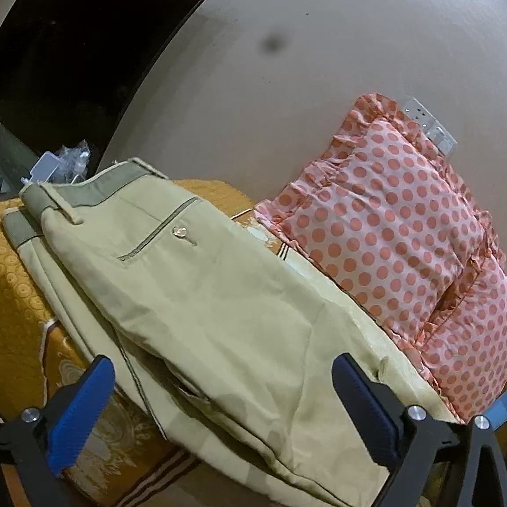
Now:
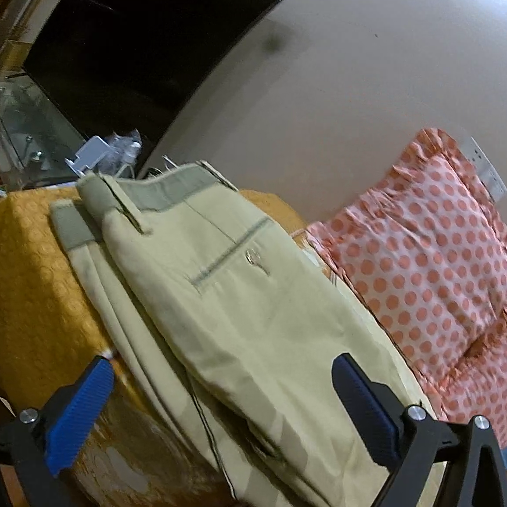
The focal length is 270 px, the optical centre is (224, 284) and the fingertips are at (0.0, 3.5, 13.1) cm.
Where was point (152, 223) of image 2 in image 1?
[84, 214]
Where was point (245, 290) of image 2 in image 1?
[172, 260]
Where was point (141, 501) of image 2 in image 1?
[110, 470]
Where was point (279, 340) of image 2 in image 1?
[209, 299]
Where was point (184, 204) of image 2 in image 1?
[115, 197]
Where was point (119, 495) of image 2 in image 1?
[94, 471]
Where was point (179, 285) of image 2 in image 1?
[104, 260]
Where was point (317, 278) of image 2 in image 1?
[247, 243]
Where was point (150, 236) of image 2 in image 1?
[81, 225]
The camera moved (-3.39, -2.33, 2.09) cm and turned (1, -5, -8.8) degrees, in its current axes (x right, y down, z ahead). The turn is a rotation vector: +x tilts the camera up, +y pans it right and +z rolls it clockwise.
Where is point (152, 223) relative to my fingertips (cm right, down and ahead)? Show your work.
Match in image 1: (84, 214)
Lens distortion: too large to triangulate
Depth ≈ 16.9 cm
Right of the camera ≈ -4.7 cm
Down from the camera ≈ -4.0 cm
Offset = (right, down, depth) - fingertips = (-4.7, -4.0, 16.9) - (0.0, 3.5, 13.1) = (-4.7, -7.5, 3.8) cm
Is that point where the fingertips would close? no
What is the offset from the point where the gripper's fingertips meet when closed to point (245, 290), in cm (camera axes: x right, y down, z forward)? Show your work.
Match in image 1: (172, 260)
Lens distortion: small
Without the rotation = (172, 260) rotated by (-1, 5, 8.8) degrees = (200, 259)
Parallax in x = 200 - 245 = -45 px
Pixels from centre = 200 - 224 = -24 px
Depth = (focal length · move right - pixels from centre · move ahead) / parallax = (270 · (-3.39) - (-24) · 2.09) / (-45) = (-915.3 - (-50.16)) / (-45) = -865.14 / (-45) = 19.2 cm
Right of the camera = (x - centre x) · depth / focal length = (245 - 224) · 19.2 / 270 = 1.5 cm
Down from the camera = (y - centre y) · depth / focal length = (290 - 284) · 19.2 / 270 = 0.4 cm
Offset = (right, down, depth) - fingertips = (1.5, 0.4, 19.2) - (0.0, 3.5, 13.1) = (1.5, -3.1, 6.1) cm
Is that point where the fingertips would close? no
